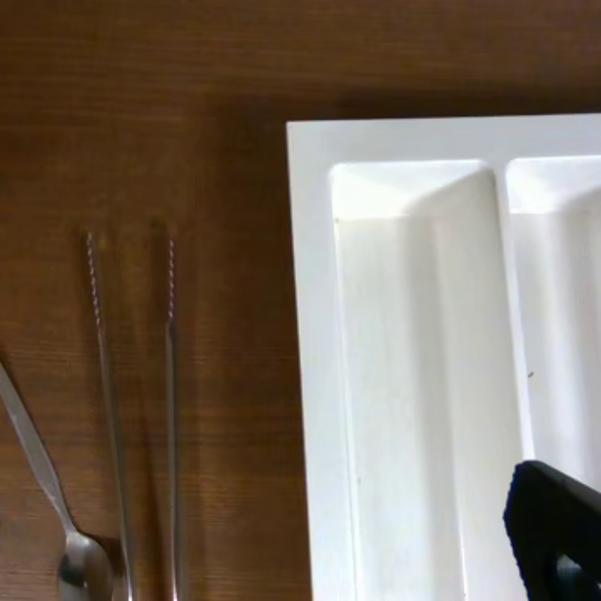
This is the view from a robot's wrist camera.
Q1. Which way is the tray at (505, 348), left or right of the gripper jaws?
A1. right

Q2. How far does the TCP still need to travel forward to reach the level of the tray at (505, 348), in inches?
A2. 5.1

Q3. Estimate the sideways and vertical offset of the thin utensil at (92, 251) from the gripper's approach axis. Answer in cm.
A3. 8.3 to the left and 2.6 down

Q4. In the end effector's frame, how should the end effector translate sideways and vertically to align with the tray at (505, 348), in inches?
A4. 4.2 to the right and 1.9 down

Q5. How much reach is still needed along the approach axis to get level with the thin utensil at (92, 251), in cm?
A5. 18.9

